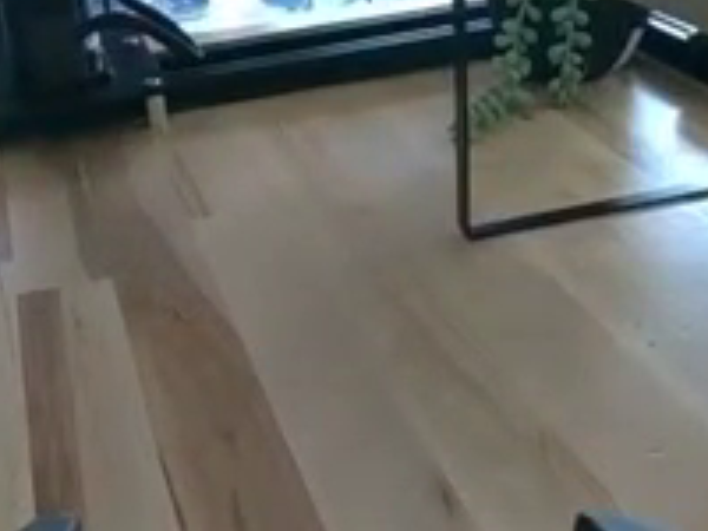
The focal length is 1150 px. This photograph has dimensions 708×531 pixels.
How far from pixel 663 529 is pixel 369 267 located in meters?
0.20

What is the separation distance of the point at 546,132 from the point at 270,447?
315 millimetres

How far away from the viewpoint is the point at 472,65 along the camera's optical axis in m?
0.77

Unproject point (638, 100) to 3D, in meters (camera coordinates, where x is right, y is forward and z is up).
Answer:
(0.160, 0.683, 0.092)

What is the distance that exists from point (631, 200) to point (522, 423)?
0.642 ft

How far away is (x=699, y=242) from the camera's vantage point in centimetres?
51.7

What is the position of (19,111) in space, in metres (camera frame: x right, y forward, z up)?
(-0.205, 0.692, 0.094)

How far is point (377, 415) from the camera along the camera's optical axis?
41.0cm

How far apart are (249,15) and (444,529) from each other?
61.5cm

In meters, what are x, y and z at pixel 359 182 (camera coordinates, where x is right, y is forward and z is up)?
(0.001, 0.604, 0.042)

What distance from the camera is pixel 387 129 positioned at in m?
0.67

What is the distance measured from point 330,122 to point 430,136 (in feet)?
0.22

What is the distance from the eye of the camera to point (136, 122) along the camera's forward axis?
2.349 feet

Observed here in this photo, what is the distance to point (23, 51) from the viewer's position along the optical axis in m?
0.69

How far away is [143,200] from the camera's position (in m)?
0.60

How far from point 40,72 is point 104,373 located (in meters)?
0.31

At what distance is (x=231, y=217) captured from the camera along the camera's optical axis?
572 mm

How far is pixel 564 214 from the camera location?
0.55 m
